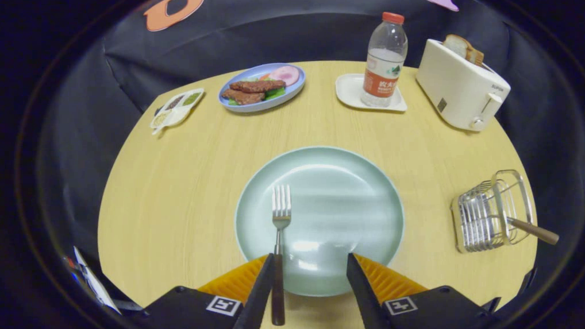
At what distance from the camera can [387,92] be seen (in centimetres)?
27.4

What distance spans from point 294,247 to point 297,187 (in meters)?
0.089

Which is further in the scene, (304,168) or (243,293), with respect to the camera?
(304,168)

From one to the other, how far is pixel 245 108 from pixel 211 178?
0.161m

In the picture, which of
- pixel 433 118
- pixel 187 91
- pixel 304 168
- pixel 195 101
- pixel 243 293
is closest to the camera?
pixel 243 293

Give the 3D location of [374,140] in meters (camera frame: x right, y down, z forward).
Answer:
(0.132, -0.047, 0.280)

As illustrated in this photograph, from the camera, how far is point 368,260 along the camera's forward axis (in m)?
0.118

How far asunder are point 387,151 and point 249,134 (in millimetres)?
236

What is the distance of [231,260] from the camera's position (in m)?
0.201

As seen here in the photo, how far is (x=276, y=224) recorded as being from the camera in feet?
0.710

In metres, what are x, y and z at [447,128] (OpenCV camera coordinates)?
(0.312, -0.095, 0.273)

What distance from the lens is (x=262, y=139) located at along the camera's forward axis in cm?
31.0

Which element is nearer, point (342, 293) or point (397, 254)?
point (342, 293)

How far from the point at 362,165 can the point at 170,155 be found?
14.35 inches

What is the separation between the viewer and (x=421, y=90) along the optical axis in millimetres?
345

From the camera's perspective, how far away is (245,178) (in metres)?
0.271

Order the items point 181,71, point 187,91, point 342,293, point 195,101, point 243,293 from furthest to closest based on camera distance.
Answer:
point 181,71
point 187,91
point 195,101
point 342,293
point 243,293

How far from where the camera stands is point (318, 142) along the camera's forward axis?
0.956 ft

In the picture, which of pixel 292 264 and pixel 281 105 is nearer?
pixel 292 264

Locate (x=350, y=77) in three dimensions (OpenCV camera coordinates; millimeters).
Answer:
(133, -246, 385)

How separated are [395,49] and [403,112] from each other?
163 mm

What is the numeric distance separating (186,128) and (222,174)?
0.199 meters

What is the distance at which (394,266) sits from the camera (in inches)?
6.54
